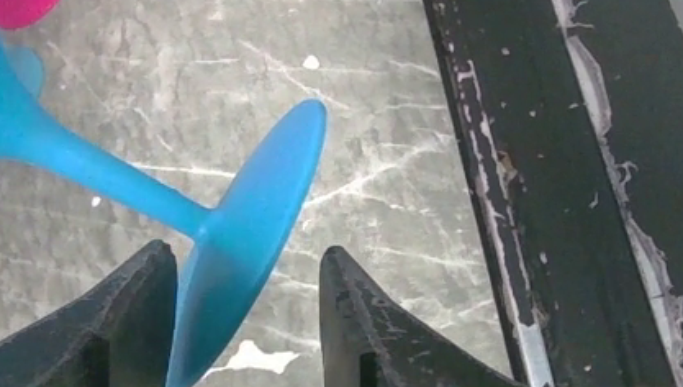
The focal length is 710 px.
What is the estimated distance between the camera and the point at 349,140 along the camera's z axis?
1.323ft

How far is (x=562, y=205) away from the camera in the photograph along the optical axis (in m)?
0.358

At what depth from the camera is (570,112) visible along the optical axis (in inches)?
14.69

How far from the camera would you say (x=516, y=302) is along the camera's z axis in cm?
34.9

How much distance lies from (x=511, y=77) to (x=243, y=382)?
8.52 inches

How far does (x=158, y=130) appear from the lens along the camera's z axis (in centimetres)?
44.1

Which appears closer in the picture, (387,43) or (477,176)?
(477,176)

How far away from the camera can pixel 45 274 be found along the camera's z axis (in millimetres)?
424

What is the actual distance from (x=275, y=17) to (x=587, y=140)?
20.3cm

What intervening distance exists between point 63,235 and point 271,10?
195mm

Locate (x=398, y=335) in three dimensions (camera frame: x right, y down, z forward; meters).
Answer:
(0.008, 0.019, 0.099)

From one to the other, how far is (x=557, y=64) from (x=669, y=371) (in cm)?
16.1

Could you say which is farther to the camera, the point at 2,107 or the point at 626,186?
the point at 626,186

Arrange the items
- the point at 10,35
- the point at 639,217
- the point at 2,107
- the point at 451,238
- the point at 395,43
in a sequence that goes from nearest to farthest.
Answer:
the point at 2,107, the point at 639,217, the point at 451,238, the point at 395,43, the point at 10,35

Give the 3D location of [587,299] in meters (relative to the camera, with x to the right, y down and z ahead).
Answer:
(0.113, 0.049, 0.340)

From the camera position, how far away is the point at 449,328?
0.352 m

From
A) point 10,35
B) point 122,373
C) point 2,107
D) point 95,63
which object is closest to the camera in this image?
point 122,373

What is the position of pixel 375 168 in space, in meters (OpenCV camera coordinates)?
(0.018, -0.014, 0.393)

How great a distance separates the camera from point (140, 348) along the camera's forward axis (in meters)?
0.110

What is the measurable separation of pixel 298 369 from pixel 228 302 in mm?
237

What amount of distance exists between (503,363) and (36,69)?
14.54 inches

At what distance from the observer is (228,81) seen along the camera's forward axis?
1.443ft

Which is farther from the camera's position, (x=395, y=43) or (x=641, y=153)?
(x=395, y=43)
